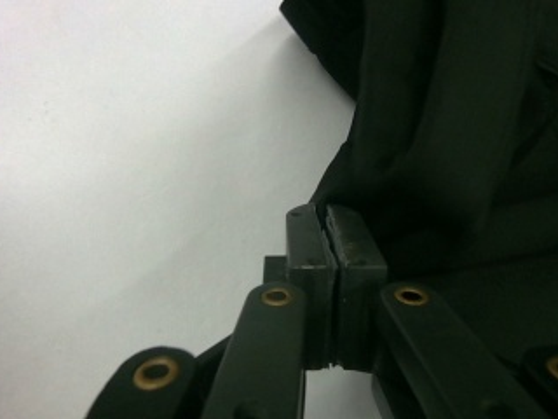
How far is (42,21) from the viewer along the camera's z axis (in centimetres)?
20.4

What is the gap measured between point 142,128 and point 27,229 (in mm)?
64

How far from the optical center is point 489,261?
141 millimetres

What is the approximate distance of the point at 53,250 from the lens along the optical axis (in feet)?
0.504

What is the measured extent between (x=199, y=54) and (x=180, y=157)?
0.061m

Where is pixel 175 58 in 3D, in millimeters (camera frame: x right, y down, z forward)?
(-53, -77, 193)

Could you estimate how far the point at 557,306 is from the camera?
0.427 feet

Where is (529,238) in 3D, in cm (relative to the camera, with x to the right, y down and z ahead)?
(9.8, 1.1, 14.4)

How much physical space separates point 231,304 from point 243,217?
36mm

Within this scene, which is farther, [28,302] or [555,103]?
[555,103]

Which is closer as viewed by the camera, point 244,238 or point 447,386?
point 447,386

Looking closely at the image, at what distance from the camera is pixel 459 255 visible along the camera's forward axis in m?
0.142

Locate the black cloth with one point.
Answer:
(485,131)

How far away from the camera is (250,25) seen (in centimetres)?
20.2

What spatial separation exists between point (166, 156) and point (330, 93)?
8.3 cm

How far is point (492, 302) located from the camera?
0.133 m

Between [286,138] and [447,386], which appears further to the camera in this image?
[286,138]

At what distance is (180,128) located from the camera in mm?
176
